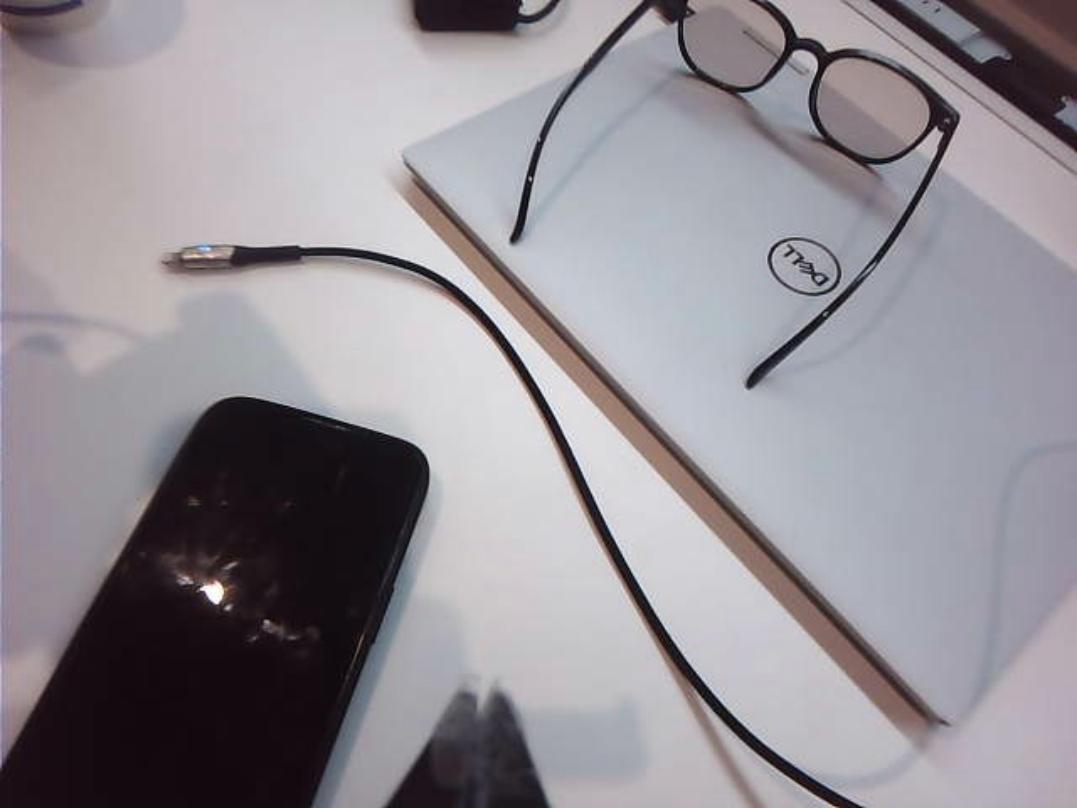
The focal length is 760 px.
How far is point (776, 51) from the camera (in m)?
0.391
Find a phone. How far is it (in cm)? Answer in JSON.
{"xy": [199, 689], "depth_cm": 21.7}
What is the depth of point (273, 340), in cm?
29.1
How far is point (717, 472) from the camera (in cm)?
27.1
